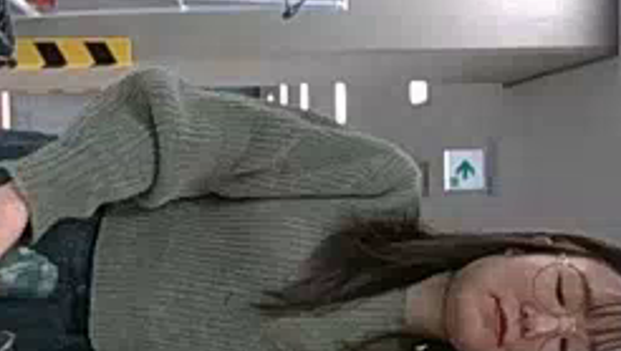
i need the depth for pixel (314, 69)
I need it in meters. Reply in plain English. The estimated depth of pixel (314, 69) from the camera is 2.455 m.
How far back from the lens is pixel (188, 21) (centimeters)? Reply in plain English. From the lens, pixel (188, 21) is about 203.5 cm away.
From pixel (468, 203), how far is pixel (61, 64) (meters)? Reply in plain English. The actual distance between pixel (468, 203) and pixel (61, 64) is close to 2.571 m.
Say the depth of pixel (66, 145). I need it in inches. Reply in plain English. In camera coordinates, pixel (66, 145) has a depth of 19.9 in.
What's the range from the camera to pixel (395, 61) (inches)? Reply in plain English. From the viewpoint of this photo, pixel (395, 61) is 94.3 in away.
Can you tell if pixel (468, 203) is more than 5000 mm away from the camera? No.
